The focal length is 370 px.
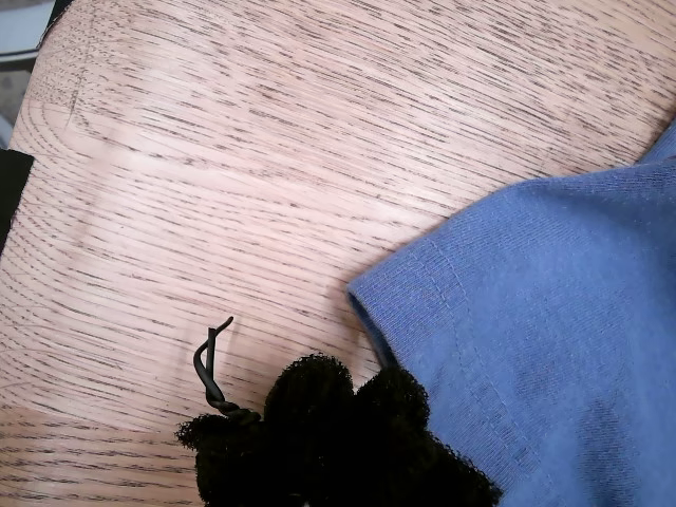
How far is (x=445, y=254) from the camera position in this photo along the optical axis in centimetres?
8.9

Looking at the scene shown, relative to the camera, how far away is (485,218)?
3.64 inches

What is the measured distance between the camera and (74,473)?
0.085m

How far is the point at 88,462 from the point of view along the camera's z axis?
0.282 feet

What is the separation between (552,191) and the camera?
0.096m

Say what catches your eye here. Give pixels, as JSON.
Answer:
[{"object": "wood grain", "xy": [211, 158]}]

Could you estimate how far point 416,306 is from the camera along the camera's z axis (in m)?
0.085
